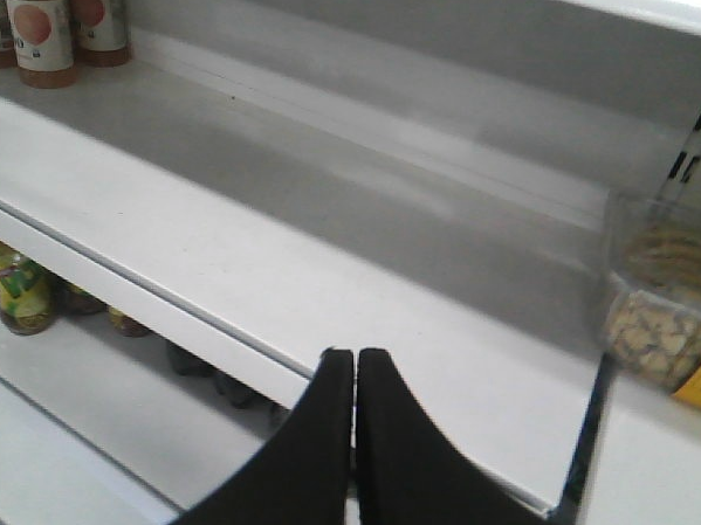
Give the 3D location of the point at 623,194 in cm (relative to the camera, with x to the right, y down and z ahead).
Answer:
(23.4, -5.8, 49.1)

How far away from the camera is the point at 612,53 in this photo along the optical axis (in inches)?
20.45

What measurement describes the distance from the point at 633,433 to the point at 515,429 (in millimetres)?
85

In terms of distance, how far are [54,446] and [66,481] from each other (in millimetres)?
56

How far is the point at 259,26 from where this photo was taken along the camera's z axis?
72.6 centimetres

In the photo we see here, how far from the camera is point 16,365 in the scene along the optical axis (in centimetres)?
74.7

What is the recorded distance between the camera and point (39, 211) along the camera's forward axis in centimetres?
51.9

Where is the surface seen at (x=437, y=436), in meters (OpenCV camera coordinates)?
(0.013, 0.025, 0.084)

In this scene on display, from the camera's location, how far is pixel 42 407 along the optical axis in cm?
70.8

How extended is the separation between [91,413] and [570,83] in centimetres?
65.5

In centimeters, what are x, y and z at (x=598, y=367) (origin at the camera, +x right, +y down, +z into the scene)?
(19.4, 8.2, 45.1)

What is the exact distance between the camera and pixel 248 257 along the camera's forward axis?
0.499 meters

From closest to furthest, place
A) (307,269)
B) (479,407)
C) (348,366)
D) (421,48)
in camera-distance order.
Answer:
(348,366) → (479,407) → (307,269) → (421,48)

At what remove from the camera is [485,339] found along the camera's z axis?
45.4 centimetres

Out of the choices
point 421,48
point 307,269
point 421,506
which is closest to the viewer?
point 421,506

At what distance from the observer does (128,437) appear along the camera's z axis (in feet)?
2.265

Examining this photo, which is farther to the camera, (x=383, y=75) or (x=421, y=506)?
(x=383, y=75)

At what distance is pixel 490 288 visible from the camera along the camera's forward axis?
510 millimetres

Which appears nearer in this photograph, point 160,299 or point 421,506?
point 421,506

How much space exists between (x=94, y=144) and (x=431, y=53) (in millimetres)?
380

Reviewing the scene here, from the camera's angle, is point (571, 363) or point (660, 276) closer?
point (660, 276)

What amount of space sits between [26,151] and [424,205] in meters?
0.418

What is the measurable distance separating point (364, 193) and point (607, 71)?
0.859 feet
